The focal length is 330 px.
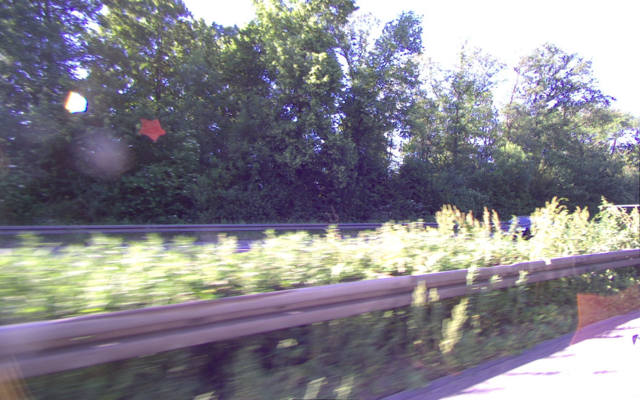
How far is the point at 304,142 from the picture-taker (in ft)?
68.4

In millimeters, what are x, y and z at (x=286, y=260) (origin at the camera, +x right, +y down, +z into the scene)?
(-376, 575, 3409)

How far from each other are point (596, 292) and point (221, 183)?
17.8m

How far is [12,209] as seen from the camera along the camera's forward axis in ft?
47.7

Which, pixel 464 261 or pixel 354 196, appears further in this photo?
pixel 354 196

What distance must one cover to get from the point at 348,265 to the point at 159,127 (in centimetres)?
1683

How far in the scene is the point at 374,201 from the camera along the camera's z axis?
25162 mm

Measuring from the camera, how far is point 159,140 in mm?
17885

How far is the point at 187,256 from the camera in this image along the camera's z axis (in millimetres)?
3561

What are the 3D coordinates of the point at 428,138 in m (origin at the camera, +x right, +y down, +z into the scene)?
(13.83, -7.99, 42.65)

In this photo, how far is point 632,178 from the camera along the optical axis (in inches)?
2121

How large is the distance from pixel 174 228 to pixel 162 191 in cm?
382

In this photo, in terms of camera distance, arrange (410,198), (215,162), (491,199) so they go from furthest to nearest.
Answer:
(491,199)
(410,198)
(215,162)

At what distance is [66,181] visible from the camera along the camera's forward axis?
1686cm

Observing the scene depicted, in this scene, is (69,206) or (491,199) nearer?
(69,206)

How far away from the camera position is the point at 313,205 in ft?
73.6

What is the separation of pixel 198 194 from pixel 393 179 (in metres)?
15.7

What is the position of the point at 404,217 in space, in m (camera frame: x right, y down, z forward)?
(6.49, 1.13, 25.90)

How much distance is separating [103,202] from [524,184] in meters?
35.4

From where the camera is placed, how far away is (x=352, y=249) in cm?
408

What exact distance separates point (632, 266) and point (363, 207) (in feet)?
59.2

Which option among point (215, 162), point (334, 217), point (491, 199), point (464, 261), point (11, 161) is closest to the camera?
point (464, 261)

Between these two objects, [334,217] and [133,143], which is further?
[334,217]
